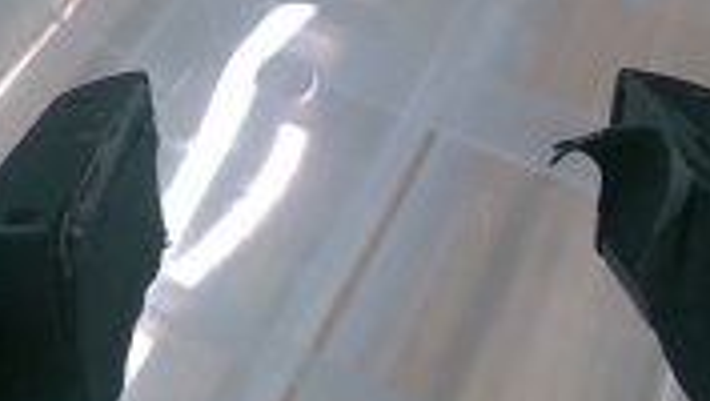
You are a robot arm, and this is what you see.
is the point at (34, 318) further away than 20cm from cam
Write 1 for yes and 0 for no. 0
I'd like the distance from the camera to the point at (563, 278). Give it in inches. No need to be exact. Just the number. 14
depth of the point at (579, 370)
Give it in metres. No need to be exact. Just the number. 0.34
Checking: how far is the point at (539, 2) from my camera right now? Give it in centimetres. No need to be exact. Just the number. 42
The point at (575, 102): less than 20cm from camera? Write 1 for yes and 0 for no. 0
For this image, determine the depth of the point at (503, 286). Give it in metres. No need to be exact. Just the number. 0.35
